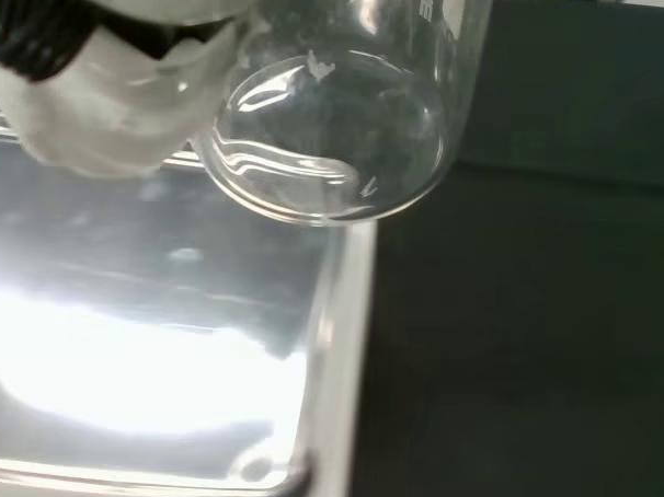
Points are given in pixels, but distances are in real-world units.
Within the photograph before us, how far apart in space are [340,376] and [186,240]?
116mm

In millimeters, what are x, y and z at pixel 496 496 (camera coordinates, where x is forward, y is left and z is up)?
(249, -61, -92)

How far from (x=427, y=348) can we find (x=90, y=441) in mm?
145

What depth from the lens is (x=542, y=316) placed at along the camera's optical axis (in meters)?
0.324

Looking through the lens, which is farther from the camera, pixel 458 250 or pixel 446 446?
pixel 458 250

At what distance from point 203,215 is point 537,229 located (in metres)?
0.186

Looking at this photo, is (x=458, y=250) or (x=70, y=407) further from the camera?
(x=458, y=250)

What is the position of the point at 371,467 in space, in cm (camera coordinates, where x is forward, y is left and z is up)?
(25.4, -1.5, -8.4)

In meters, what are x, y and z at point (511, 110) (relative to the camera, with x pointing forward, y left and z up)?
(0.484, -0.129, 0.100)

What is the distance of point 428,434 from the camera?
268 millimetres

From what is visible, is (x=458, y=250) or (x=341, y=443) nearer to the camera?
(x=341, y=443)

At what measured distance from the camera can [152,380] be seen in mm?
276

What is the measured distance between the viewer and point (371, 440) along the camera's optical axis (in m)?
0.264

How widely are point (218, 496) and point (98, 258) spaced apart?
0.476 ft

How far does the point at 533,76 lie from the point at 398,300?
289 millimetres

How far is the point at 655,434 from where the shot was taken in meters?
0.275

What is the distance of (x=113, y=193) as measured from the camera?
0.373 meters

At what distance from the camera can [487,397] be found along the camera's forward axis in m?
0.283

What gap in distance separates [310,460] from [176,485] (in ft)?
0.160

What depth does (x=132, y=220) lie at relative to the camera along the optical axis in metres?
0.355

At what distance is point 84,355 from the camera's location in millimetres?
284
